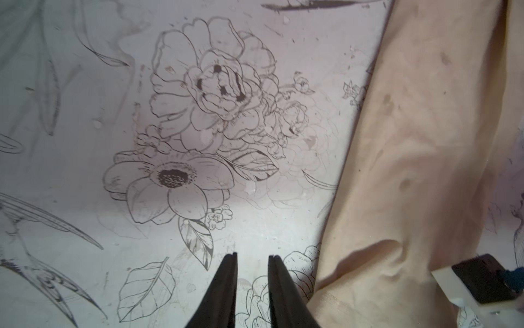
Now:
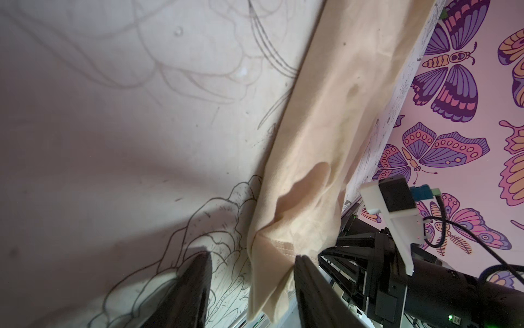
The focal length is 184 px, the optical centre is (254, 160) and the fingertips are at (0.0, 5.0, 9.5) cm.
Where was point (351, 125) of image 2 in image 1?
[412, 209]
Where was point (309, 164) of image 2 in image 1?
[370, 240]
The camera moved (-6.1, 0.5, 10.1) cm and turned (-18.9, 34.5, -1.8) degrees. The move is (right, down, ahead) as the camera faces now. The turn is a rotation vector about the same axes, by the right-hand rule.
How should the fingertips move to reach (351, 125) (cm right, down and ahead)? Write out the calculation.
Same point in image 1: (412, 209)
Lens distortion: small
Without the rotation = (412, 209) rotated by (18.9, -34.5, 1.8) degrees = (271, 144)
Parallax in x = 271 - 351 = -80 px
Pixels from centre = 271 - 254 = 17 px
Depth = (focal length * move right - pixels from centre * move ahead) / parallax = (184 * (-6.1) - 17 * 10.1) / (-80) = (-1122.4 - 171.7) / (-80) = -1294.1 / (-80) = 16.2 cm
Right of the camera ≈ 8.6 cm
Down from the camera ≈ -2.9 cm
Offset = (right, down, depth) - fingertips = (8.6, -2.9, 16.2) - (0.0, 5.0, 9.5) = (8.6, -7.9, 6.7) cm
Between the fingers? no
